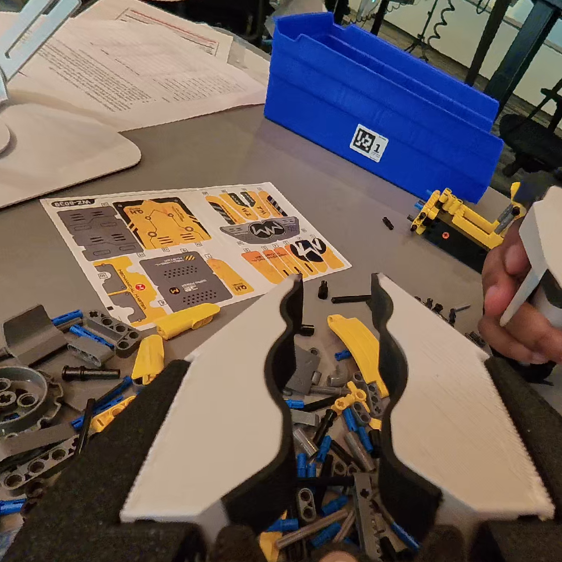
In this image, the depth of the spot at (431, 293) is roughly 35.5 cm.
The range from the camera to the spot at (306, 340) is 27.2 cm.
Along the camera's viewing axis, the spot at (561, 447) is 6.4 cm out.
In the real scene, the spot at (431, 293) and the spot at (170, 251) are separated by 22.4 cm, point to point.
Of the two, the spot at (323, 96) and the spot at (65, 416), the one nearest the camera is the spot at (65, 416).
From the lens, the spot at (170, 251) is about 30.2 cm away.
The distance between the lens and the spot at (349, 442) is 21.5 cm.
